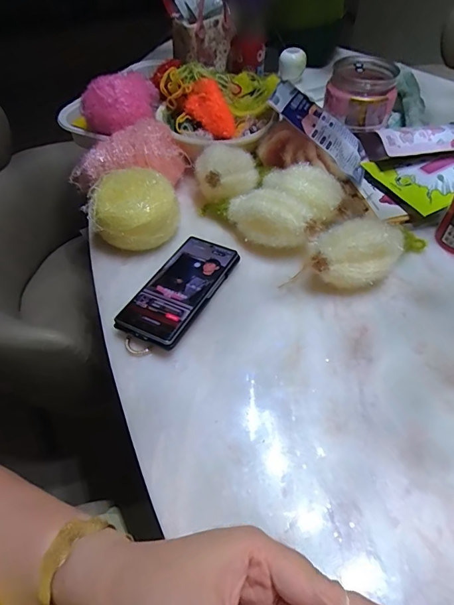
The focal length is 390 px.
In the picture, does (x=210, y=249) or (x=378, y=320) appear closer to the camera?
(x=378, y=320)

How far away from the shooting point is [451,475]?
340 mm

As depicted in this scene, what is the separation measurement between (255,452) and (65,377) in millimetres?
547

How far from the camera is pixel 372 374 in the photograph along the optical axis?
0.40 m

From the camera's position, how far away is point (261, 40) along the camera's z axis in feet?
2.21

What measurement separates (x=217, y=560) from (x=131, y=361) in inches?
9.96

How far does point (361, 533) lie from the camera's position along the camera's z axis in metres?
0.32

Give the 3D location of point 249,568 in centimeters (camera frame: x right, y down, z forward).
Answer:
(1.1, 13.4, 19.6)

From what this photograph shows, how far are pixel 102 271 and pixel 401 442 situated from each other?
0.40 metres

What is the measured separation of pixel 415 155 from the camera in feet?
1.85

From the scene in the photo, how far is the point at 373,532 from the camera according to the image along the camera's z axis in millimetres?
316

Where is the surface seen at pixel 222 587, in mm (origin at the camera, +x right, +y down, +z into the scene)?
(-2, 137, 188)

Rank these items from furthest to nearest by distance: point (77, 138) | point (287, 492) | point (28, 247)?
1. point (28, 247)
2. point (77, 138)
3. point (287, 492)

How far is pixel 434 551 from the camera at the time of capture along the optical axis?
0.31 meters

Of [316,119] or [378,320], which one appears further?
[316,119]

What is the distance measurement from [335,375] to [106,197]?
0.35m

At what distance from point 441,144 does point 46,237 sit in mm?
840

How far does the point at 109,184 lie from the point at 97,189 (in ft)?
0.06

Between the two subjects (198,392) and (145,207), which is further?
(145,207)

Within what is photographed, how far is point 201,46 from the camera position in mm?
805

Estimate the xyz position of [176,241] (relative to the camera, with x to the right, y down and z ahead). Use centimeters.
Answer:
(-6.8, -8.3, 53.1)

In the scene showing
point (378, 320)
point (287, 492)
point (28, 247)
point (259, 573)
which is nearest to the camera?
point (259, 573)

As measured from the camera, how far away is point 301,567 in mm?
192
